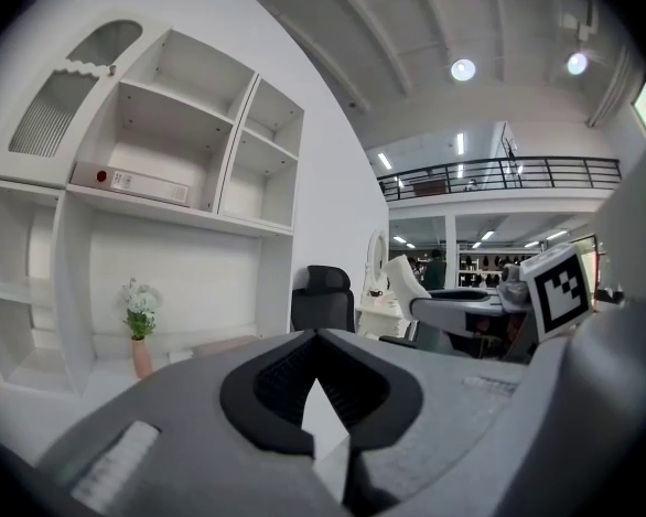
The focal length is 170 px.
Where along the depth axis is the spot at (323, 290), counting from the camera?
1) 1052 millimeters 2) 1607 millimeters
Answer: 1
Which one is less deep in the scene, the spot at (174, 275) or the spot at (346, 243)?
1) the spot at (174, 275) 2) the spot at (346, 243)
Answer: 1
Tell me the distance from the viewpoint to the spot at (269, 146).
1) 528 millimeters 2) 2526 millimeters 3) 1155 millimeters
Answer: 1
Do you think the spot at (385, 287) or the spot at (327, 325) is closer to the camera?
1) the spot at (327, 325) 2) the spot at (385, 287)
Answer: 1
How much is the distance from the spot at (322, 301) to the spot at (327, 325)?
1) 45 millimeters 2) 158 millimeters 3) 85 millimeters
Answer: 2
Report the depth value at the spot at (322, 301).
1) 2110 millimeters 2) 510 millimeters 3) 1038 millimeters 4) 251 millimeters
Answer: 3
